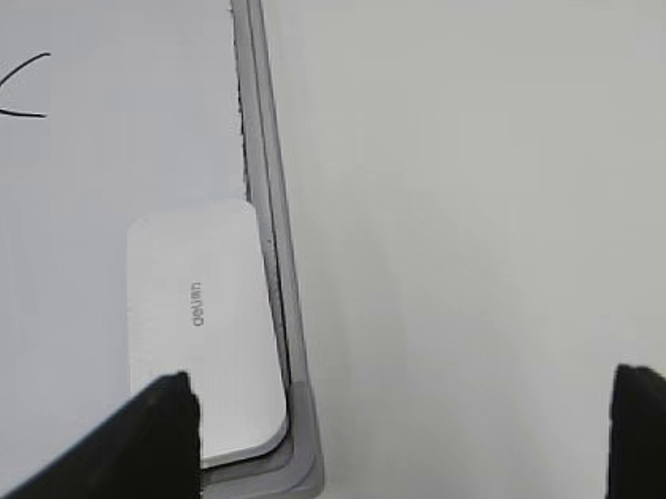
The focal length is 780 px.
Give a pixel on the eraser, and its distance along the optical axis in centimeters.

(204,329), 36 cm

